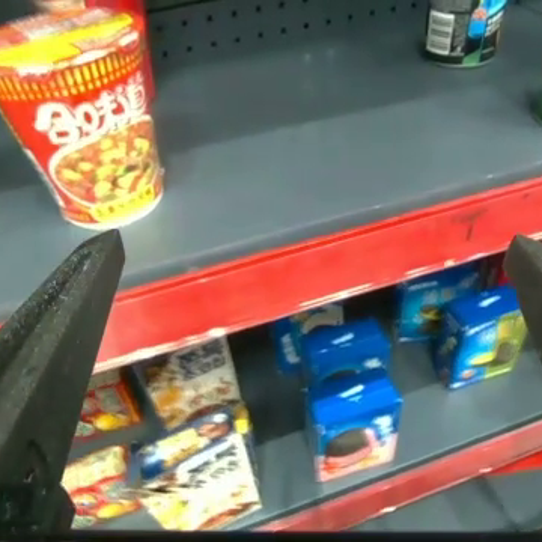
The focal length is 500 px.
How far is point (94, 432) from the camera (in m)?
0.64
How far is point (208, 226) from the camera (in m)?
0.30
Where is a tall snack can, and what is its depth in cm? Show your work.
Position in the image: (464, 21)
Edges: (426, 33), (499, 33)
Size in pixels = 499 - 426 = 73 px
Physical size ≈ 6.1 cm
Depth = focal length · physical size / size in pixels = 500 · 6.1 / 73 = 41.8 cm
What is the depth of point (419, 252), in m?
0.31
